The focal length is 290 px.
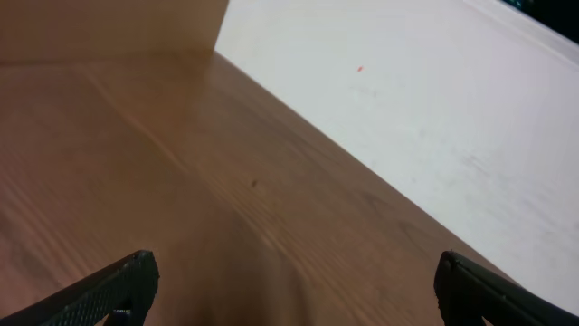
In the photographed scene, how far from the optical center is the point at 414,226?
57.9cm

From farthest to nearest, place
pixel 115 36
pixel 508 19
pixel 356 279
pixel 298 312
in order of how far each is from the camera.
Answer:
pixel 115 36 → pixel 508 19 → pixel 356 279 → pixel 298 312

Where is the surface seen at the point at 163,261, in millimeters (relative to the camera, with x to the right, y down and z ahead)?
(-140, 107, 319)

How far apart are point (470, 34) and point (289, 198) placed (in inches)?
15.84

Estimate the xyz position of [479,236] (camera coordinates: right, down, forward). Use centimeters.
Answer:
(38.8, 15.1, 60.1)

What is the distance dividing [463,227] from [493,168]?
5.65 inches

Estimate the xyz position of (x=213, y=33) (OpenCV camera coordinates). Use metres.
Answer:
(-0.189, -0.312, 0.705)

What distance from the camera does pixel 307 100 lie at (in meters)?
0.675

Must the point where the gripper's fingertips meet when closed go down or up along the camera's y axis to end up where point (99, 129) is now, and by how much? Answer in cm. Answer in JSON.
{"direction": "up", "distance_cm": 8.2}

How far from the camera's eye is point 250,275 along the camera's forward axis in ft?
1.152

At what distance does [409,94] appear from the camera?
563 mm

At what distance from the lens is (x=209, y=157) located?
18.37 inches

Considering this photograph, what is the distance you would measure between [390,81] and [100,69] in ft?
1.729

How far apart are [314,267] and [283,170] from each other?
0.184 metres

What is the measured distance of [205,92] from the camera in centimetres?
59.6

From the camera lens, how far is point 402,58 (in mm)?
543

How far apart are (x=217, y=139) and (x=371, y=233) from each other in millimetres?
311

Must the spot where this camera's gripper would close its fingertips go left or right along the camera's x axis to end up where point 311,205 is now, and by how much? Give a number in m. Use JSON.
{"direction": "right", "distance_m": 0.035}

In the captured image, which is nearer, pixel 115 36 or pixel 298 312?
pixel 298 312

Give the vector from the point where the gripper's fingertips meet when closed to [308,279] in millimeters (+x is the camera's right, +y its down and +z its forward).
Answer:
(24, 118, 289)

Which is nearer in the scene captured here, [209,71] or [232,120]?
[232,120]

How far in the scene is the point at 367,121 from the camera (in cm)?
62.5

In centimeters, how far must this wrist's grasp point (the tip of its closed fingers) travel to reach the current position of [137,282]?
4.6

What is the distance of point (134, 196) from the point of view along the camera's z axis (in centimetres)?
35.8

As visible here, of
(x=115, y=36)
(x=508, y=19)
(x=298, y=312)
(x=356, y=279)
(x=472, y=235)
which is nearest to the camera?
(x=298, y=312)

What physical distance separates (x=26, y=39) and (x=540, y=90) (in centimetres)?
78.1
